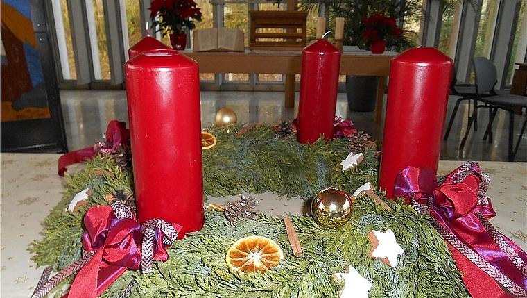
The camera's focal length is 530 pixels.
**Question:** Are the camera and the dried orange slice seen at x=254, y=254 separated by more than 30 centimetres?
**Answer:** yes

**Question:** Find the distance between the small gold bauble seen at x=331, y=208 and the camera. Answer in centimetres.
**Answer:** 57.9 centimetres

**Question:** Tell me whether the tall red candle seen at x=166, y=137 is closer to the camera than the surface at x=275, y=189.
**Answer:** yes

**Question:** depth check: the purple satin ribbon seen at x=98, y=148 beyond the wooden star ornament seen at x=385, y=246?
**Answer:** yes

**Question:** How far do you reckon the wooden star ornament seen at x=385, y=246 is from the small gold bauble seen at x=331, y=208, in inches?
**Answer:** 2.7 inches

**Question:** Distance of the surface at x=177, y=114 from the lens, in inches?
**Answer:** 21.4 inches

